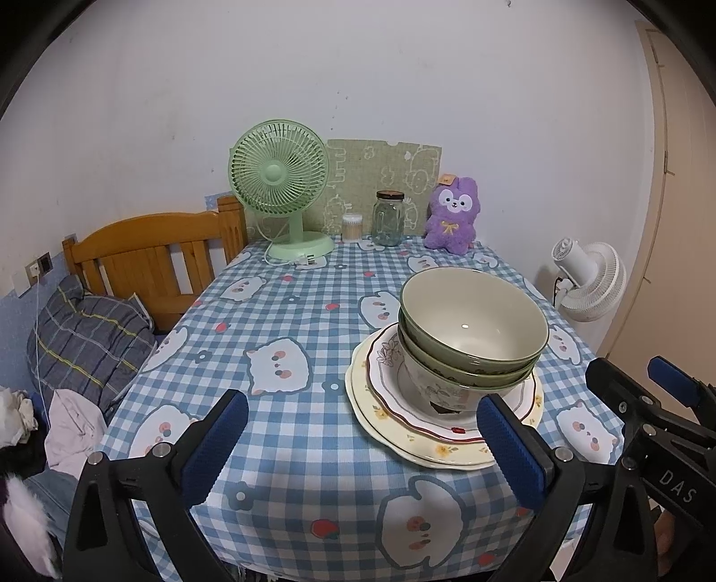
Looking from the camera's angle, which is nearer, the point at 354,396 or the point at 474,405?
the point at 474,405

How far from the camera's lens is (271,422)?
0.258 metres

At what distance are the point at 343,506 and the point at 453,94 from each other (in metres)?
0.894

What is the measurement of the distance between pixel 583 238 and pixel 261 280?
3.683 feet

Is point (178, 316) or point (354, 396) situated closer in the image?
point (354, 396)

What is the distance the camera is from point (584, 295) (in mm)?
655

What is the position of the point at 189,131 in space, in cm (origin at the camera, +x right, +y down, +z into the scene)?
(-50.4, -53.4, 56.1)

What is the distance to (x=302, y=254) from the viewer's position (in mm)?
619

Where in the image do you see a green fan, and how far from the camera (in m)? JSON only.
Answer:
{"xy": [279, 179], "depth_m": 0.482}

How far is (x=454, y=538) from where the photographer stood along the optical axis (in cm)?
15.9

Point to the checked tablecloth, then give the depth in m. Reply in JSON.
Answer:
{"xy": [291, 323], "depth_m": 0.409}

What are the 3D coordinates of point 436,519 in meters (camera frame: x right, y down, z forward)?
(0.062, 0.170, 0.174)

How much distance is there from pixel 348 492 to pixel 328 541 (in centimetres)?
4.9

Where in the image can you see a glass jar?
(388, 220)

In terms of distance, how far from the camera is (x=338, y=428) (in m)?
0.256

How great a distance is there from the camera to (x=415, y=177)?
69.7 centimetres

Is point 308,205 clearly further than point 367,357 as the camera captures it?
Yes

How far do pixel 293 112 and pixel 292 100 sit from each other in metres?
0.036

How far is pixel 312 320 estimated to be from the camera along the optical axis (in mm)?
414

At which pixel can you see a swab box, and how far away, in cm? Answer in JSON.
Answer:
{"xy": [351, 227], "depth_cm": 69.4}

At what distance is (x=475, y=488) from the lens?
0.639 ft

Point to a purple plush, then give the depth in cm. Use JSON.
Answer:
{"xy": [452, 215], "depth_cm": 65.1}

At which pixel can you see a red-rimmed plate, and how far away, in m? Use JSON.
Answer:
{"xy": [389, 381], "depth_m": 0.258}
